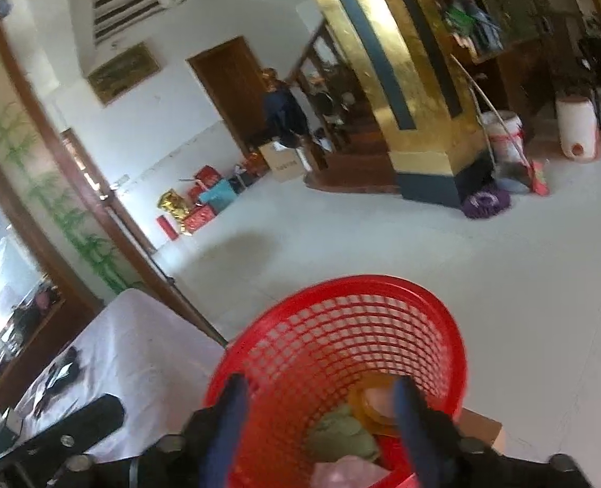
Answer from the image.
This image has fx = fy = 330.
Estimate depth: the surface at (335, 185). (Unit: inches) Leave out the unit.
107.0
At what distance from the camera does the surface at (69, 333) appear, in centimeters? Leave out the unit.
85.7
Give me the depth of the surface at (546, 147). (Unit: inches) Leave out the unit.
70.7
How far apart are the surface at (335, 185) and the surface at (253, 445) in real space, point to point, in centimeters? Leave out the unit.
258.7
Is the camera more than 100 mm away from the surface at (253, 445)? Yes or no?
yes
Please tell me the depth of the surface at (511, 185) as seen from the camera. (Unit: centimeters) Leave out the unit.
156.1
